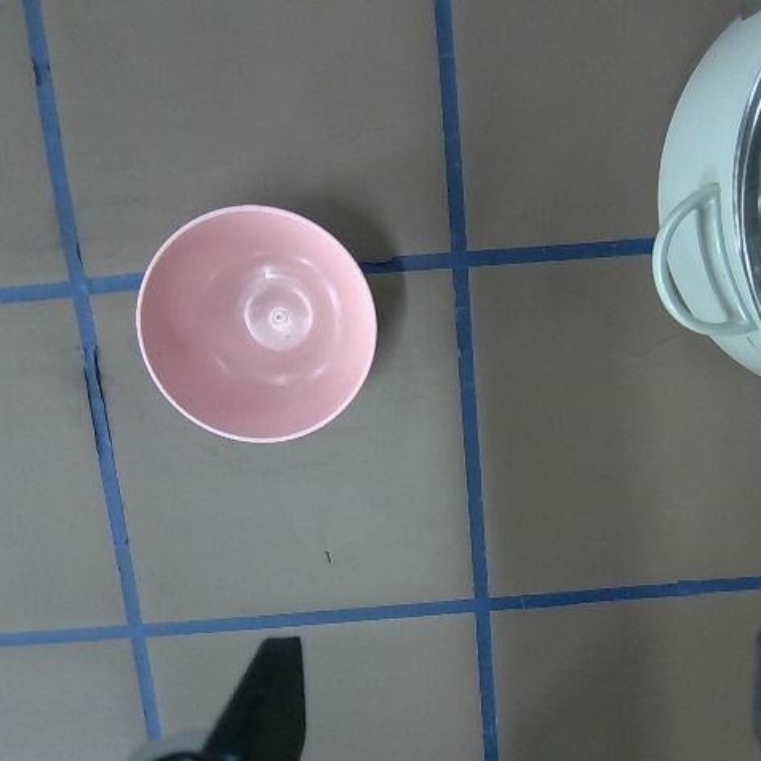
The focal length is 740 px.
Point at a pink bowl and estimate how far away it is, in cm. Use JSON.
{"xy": [254, 312], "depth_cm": 46.2}
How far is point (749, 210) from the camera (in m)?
0.34
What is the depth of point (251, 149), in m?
0.45
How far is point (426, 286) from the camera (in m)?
0.47
